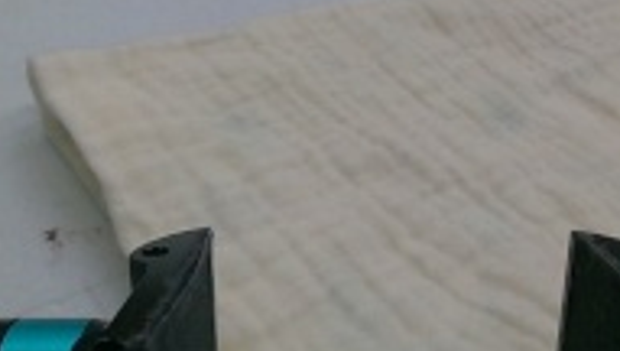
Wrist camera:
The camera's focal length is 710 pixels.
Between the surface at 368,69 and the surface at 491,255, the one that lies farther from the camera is the surface at 368,69.
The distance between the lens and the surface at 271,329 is 14 cm.
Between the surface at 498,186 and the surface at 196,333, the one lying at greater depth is the surface at 498,186.
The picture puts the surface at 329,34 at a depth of 23 cm.
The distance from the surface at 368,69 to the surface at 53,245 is 11 cm.
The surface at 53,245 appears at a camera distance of 16 cm.
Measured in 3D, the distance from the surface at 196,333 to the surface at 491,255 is 11 cm.
